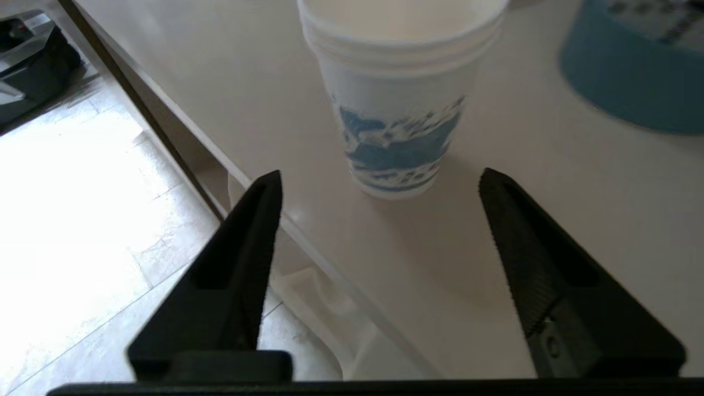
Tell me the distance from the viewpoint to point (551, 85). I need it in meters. 0.254 meters
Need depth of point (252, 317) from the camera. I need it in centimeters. 8.5 centimeters
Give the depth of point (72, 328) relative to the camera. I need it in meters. 1.133 meters
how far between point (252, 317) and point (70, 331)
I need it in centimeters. 141.6 centimeters
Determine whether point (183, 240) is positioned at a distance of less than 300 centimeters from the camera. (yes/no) yes
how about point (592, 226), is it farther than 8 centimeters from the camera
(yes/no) yes
